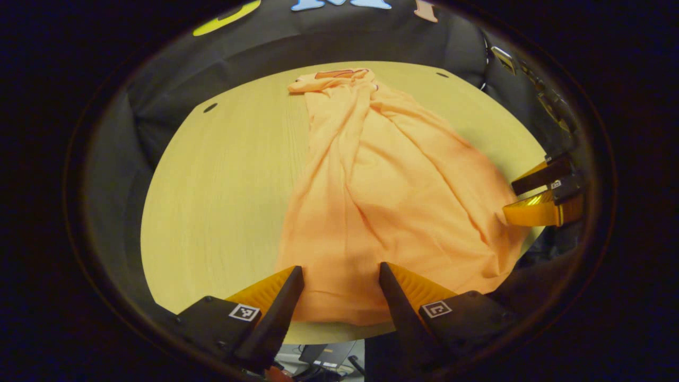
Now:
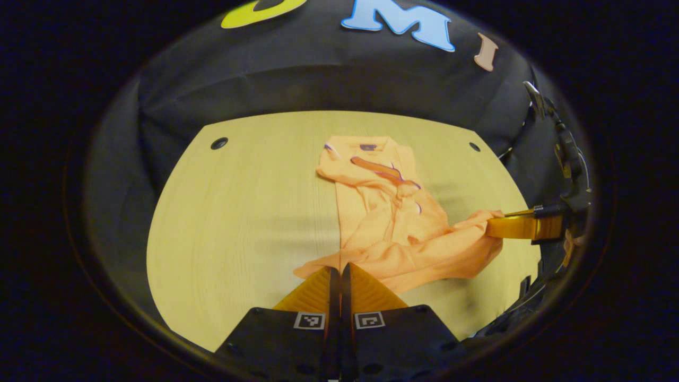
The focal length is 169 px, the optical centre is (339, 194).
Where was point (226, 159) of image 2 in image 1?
[215, 117]
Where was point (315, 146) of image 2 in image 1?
[289, 87]
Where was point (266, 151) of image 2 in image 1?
[248, 100]
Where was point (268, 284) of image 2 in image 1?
[239, 174]
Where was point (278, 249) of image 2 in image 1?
[252, 144]
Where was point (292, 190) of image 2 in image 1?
[268, 110]
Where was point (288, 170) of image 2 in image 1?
[266, 102]
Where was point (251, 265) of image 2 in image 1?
[227, 164]
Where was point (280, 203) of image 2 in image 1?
[258, 119]
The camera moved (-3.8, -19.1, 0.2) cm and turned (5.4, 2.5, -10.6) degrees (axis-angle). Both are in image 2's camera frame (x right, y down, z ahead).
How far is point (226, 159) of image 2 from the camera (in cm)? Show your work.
Same point in image 1: (215, 117)
Lens distortion: too large to triangulate
Depth ~ 35.1 cm
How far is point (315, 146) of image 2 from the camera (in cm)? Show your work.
Same point in image 1: (289, 87)
Lens distortion: too large to triangulate
Depth ~ 38.9 cm
